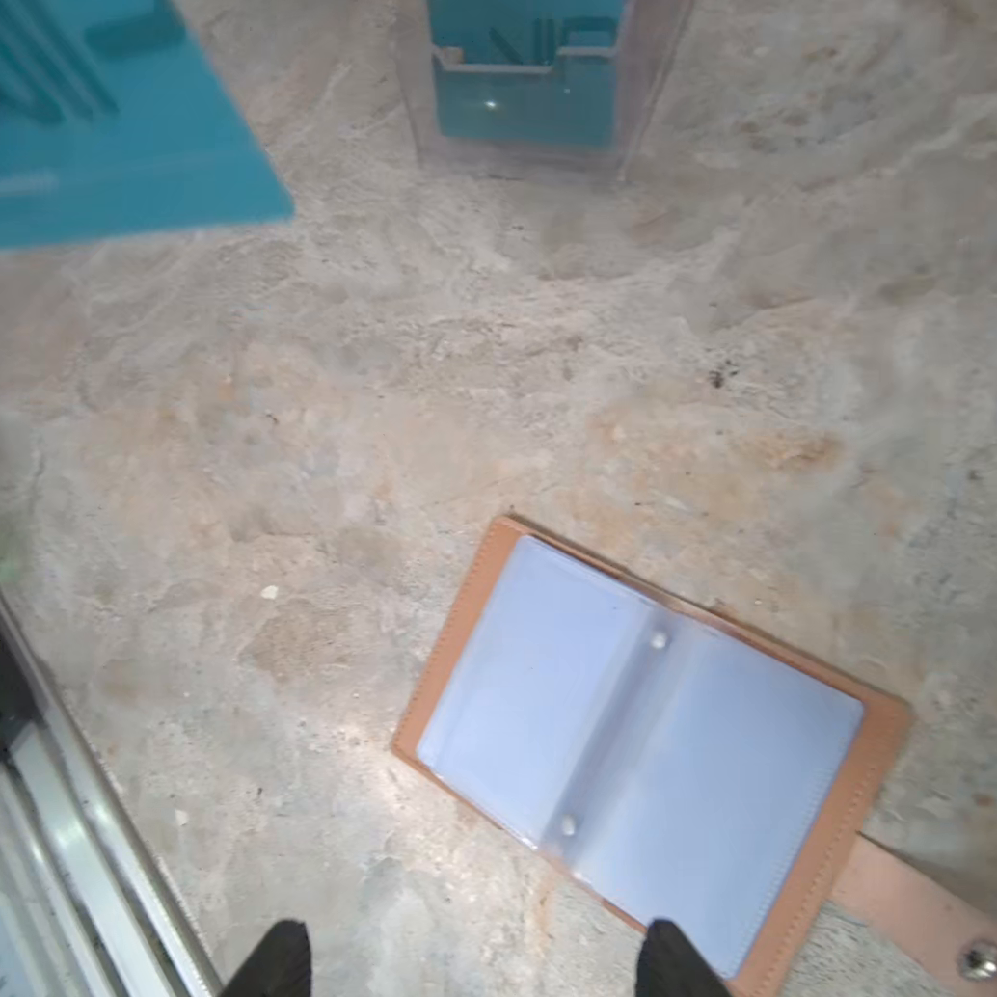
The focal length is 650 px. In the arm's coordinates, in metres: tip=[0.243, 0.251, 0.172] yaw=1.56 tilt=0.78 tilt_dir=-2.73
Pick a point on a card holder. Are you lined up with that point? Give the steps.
Card holder: pixel (860, 767)
Going straight down, the gripper lands at: (613, 835)
Error right in the picture ≈ 0.080 m
Error up in the picture ≈ 0.022 m
Picture right, in the arm's axes = (cos(yaw), sin(yaw)) = (cos(1.56), sin(1.56)) = (0.011, 1.000)
Picture up, in the arm's axes = (-sin(yaw), cos(yaw)) = (-1.000, 0.011)
Move = error right · picture right + error up · picture up = 0.080 · (0.011, 1.000) + 0.022 · (-1.000, 0.011) = (-0.021, 0.080) m
Target = tip + move = (0.243, 0.251) + (-0.021, 0.080) = (0.222, 0.331) m
Length of the move = √((-0.021)² + 0.080²) = 0.083 m
Lined up (within 0.02 m)? 0.083 ≥ 0.02, so no
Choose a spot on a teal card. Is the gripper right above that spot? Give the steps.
Teal card: pixel (89, 135)
Going straight down, the gripper lands at: (613, 835)
Error right in the picture ≈ -0.049 m
Error up in the picture ≈ 0.121 m
Picture right, in the arm's axes = (cos(yaw), sin(yaw)) = (cos(1.56), sin(1.56)) = (0.011, 1.000)
Picture up, in the arm's axes = (-sin(yaw), cos(yaw)) = (-1.000, 0.011)
Move = error right · picture right + error up · picture up = -0.049 · (0.011, 1.000) + 0.121 · (-1.000, 0.011) = (-0.122, -0.048) m
Target = tip + move = (0.243, 0.251) + (-0.122, -0.048) = (0.121, 0.203) m
Length of the move = √((-0.122)² + (-0.048)²) = 0.131 m
Lined up (within 0.02 m)? 0.131 ≥ 0.02, so no
